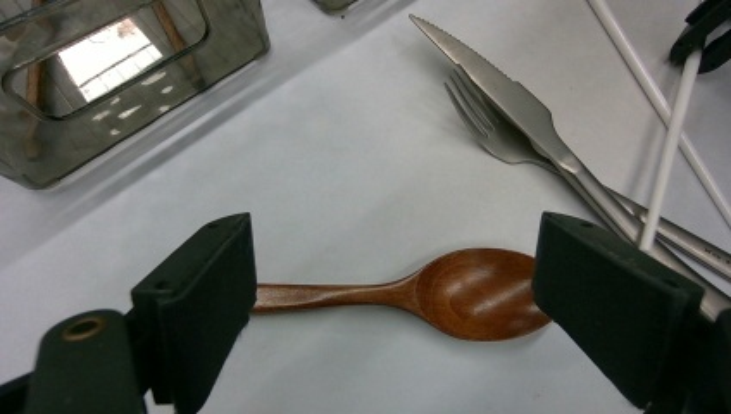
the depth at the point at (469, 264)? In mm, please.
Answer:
Somewhere near 173 millimetres.
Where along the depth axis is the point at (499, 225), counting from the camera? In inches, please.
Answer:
Its depth is about 7.6 inches.
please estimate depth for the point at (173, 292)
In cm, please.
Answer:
It's about 6.4 centimetres away.
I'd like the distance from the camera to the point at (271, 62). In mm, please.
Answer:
Its depth is about 225 millimetres.
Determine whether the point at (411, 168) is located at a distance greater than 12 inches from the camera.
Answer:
no
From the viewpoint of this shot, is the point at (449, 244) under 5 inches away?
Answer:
no
